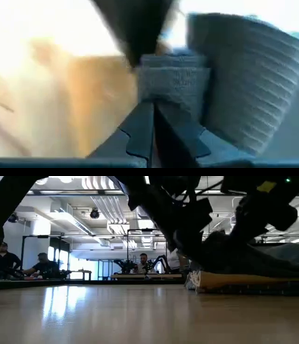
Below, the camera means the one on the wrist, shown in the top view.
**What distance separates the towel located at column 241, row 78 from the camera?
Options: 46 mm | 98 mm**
98 mm

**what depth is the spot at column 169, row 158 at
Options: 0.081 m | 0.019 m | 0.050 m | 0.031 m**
0.081 m

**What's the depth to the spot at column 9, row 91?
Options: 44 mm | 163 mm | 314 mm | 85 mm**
163 mm

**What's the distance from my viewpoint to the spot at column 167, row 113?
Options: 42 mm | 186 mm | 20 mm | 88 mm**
88 mm

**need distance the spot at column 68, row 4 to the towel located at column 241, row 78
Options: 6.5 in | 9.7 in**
6.5 in

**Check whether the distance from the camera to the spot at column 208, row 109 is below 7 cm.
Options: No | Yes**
No

